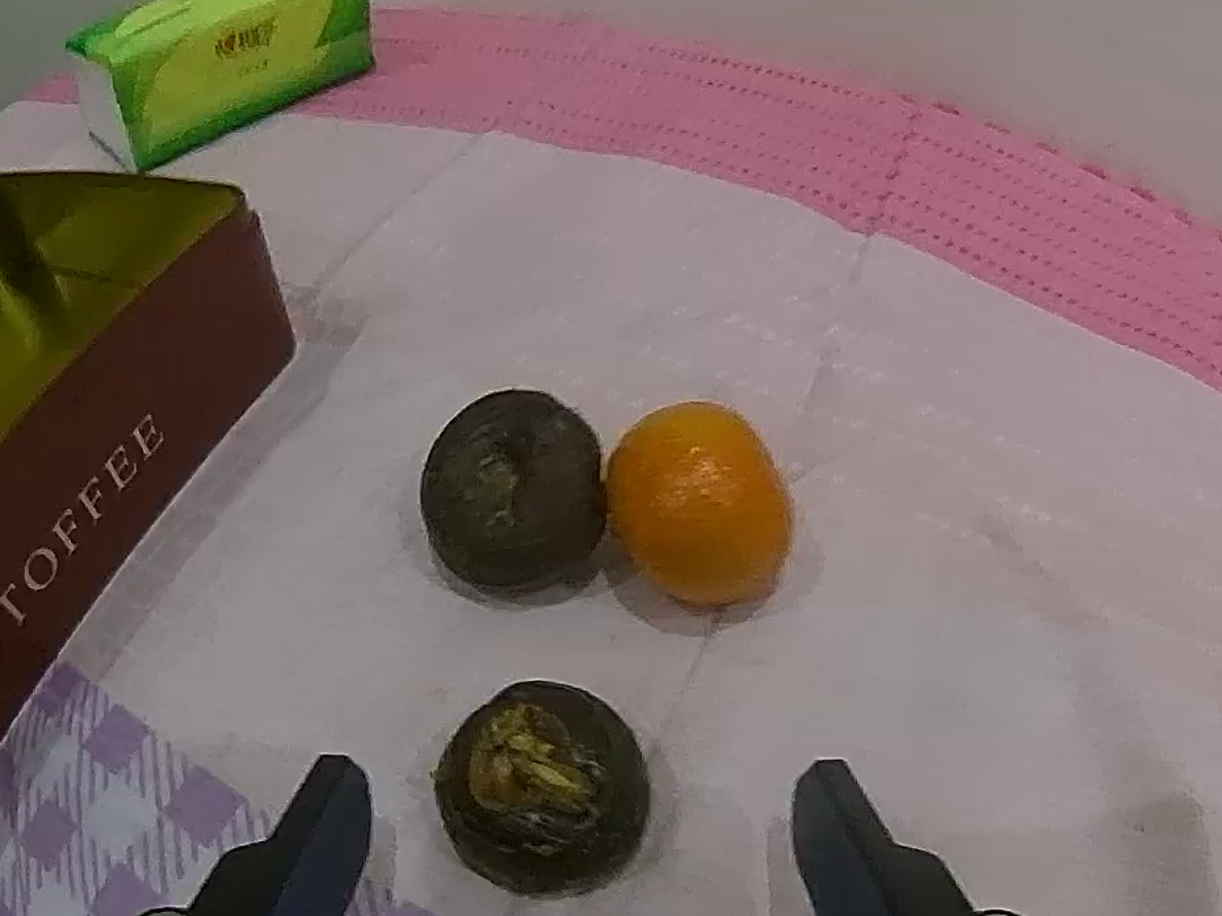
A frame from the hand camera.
If I'm looking through this camera, how far away is the gold-lined toffee tin?
14.7 centimetres.
What is the Euclidean distance between the green tissue pack at column 229, row 53 and the gold-lined toffee tin at column 51, row 486?
25.5 centimetres.
Checking: how far is the orange at column 697, row 503 from the dark fruit at column 544, row 803?
6.0 centimetres.
farther from camera: the dark fruit or the green tissue pack?
The green tissue pack.
